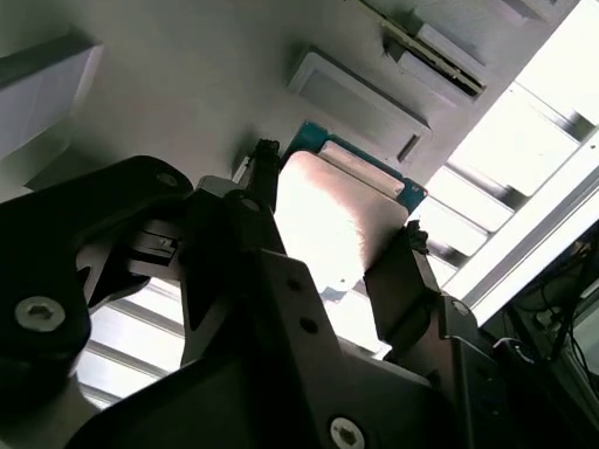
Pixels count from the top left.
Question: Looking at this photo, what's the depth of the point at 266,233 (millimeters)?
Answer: It's 101 mm away.

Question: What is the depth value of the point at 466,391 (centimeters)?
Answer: 8.3 cm.

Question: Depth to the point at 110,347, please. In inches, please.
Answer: That's 10.8 in.

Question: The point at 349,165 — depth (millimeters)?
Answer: Approximately 137 mm.

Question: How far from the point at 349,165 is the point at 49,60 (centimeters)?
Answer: I'd say 10.4 cm.

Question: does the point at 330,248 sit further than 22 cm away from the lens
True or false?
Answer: False

